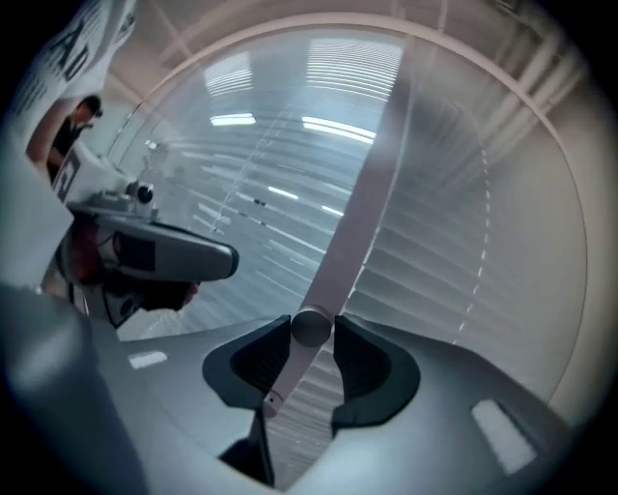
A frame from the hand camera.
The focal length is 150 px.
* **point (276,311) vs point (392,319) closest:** Point (392,319).
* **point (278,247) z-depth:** 7.2 inches.
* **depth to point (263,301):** 7.0 inches.
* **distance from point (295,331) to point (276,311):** 3.1 inches.
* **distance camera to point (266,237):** 7.4 inches.
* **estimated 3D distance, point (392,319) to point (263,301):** 6.1 inches.
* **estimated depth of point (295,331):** 4.1 inches.
